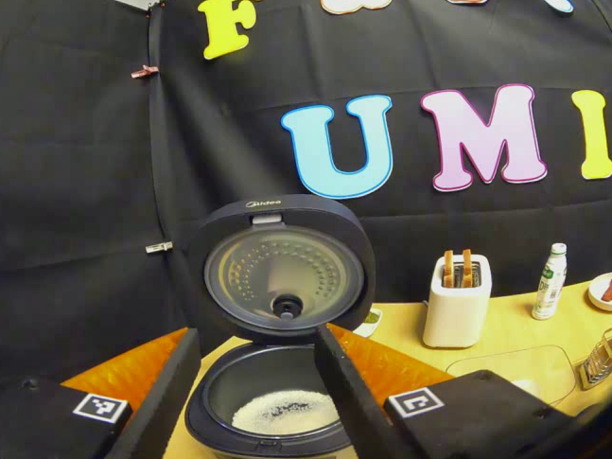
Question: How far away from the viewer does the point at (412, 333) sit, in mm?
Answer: Roughly 672 mm

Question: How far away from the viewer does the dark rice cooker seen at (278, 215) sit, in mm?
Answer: Roughly 322 mm

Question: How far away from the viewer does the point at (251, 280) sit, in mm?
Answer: Roughly 404 mm

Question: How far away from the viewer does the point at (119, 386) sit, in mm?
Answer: Roughly 80 mm

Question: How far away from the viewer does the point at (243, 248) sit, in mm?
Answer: Roughly 365 mm

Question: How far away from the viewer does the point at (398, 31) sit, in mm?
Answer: Roughly 688 mm

